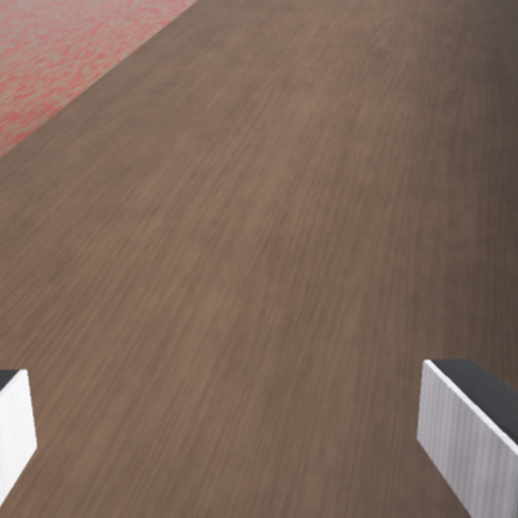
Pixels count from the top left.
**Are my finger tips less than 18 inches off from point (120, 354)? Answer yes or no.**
yes

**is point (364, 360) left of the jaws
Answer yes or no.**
no

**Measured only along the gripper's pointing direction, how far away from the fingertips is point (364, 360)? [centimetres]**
23.2 centimetres

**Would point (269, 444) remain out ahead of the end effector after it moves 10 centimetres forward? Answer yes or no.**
yes

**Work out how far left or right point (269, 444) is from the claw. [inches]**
right 1.3 inches

